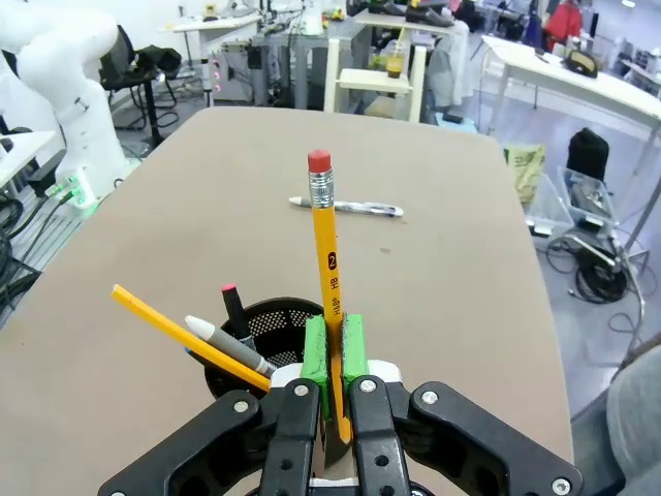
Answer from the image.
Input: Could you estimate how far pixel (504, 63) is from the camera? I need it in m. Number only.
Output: 1.304
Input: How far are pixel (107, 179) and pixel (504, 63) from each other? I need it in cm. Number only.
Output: 149.0
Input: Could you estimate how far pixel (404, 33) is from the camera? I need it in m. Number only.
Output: 1.686
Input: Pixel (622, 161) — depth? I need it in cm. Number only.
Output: 268.3
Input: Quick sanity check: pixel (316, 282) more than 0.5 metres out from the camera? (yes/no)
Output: no
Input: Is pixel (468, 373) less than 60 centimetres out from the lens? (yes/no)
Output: yes
